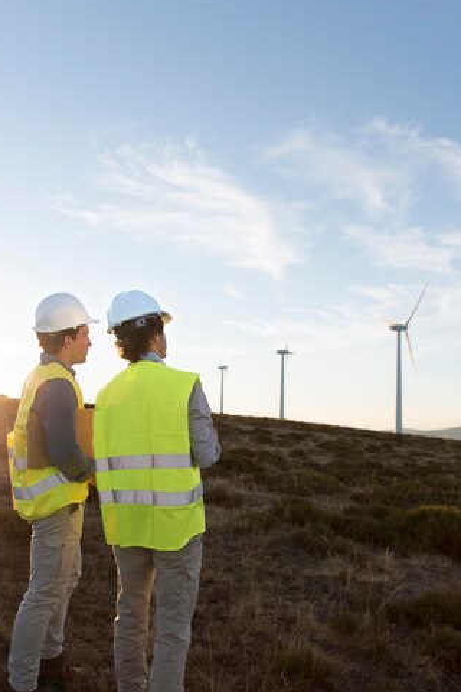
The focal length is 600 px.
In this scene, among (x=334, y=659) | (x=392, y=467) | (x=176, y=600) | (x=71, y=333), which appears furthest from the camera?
(x=392, y=467)

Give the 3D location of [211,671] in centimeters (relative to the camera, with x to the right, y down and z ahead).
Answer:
(-15, 245, 440)

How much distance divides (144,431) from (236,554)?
16.2 ft

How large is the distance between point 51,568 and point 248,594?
9.96ft

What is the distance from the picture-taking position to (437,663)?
16.1 feet

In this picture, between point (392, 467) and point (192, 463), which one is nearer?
point (192, 463)

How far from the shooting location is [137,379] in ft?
10.8

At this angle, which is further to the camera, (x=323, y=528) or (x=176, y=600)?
(x=323, y=528)

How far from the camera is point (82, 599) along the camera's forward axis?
18.7 feet

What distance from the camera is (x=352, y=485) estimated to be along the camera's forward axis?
45.4ft

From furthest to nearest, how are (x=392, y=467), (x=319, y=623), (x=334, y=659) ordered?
(x=392, y=467) > (x=319, y=623) > (x=334, y=659)

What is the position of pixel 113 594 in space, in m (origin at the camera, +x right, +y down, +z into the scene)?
(-1.17, 2.48, 5.83)

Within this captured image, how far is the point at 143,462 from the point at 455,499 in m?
11.1

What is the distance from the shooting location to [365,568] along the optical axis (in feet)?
24.5

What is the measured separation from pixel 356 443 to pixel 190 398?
2184cm

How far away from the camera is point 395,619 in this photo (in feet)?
19.2

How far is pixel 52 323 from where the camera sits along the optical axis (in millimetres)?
3945

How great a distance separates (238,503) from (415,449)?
53.1 ft

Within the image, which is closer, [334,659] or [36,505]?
[36,505]

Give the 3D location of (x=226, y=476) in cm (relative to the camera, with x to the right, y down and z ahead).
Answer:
(-8, 293, 1333)

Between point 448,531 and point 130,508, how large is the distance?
7.12 meters

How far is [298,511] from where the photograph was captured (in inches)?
379

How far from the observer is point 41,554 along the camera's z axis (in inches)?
144
